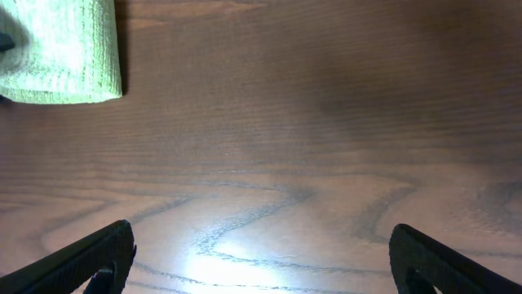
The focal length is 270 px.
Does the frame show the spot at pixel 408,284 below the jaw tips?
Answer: Yes.
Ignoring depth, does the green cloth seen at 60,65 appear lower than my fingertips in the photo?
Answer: No.
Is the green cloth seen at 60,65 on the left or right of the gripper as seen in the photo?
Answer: For the green cloth seen at 60,65, it's left.
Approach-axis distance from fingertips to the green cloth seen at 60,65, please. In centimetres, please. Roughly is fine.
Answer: Still 19 cm.
